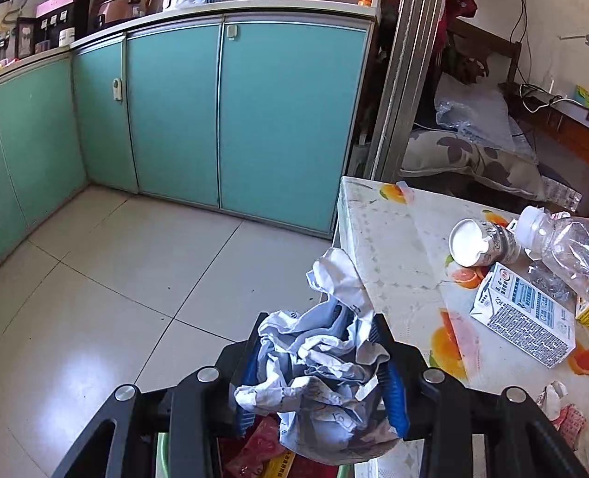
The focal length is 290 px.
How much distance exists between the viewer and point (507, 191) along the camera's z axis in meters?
0.631

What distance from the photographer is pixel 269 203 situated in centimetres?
97.1

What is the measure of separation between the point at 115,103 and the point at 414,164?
1.100 meters

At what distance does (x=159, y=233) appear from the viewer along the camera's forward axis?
96.9cm

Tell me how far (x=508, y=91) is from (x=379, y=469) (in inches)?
53.16

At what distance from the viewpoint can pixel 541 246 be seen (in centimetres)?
14.0

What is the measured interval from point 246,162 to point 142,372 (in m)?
0.691

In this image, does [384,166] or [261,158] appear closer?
[384,166]

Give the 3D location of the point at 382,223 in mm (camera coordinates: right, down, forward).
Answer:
(100, -18, 315)

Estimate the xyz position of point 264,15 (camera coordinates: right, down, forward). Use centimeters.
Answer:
(-9.9, -61.1, 60.2)

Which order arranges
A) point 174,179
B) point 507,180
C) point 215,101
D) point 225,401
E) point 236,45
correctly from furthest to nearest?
point 174,179 > point 215,101 > point 236,45 > point 507,180 > point 225,401

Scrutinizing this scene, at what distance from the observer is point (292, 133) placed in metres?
0.798

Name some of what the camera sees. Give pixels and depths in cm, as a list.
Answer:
- white drink carton (525, 324): 17.5 cm
- crumpled paper wad (321, 385): 7.0 cm
- desk (395, 264): 26.4 cm
- tipped paper cup (479, 246): 25.2 cm
- red wrapper (259, 447): 38.9 cm
- yellow packet (277, 473): 36.1 cm

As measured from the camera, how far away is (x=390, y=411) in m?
0.070

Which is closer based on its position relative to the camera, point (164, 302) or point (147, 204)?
point (164, 302)

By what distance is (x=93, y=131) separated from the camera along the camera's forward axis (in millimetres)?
984

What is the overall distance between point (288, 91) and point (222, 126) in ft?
0.803

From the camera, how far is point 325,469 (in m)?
0.370
